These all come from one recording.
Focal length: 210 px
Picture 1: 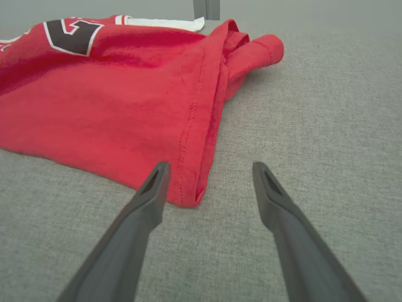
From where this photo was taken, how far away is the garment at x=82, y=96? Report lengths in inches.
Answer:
Roughly 6.9 inches
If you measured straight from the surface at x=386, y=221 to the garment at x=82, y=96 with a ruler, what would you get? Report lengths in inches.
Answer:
Roughly 9.2 inches
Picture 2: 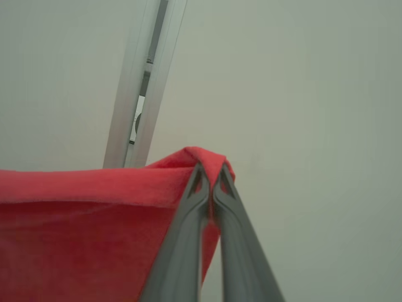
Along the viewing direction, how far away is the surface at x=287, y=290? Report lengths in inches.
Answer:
Roughly 17.9 inches
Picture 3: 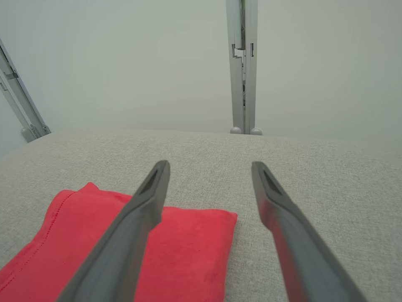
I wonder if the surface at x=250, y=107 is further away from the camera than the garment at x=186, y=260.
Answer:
Yes
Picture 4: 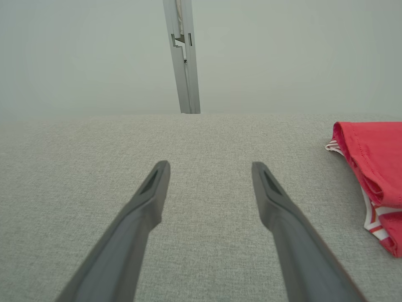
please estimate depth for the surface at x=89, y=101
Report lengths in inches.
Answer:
Roughly 31.3 inches
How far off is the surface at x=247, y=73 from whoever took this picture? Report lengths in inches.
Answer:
Roughly 26.2 inches
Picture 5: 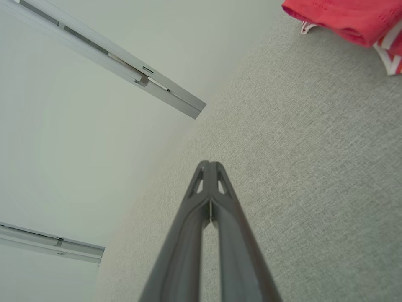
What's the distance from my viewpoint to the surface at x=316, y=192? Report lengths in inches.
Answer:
Roughly 6.0 inches
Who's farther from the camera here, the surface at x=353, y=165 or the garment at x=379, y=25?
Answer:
The surface at x=353, y=165
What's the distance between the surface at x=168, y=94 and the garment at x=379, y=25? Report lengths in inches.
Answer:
Roughly 25.5 inches
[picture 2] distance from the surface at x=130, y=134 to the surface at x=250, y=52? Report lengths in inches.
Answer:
Roughly 11.3 inches
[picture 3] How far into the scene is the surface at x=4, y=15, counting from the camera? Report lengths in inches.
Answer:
Roughly 30.2 inches
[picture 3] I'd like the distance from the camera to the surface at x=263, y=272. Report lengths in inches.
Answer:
Roughly 7.3 inches
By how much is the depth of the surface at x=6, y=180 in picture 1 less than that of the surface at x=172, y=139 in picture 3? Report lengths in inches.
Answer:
10.8 inches
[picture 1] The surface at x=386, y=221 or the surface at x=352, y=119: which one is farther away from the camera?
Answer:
The surface at x=352, y=119
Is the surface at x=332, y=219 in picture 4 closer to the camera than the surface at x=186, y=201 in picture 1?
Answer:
No
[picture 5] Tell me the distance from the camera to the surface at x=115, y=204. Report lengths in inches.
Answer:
Roughly 36.9 inches
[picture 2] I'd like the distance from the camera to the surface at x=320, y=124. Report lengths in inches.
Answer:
Roughly 16.3 inches
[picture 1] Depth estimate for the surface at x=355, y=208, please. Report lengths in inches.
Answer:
Roughly 4.8 inches
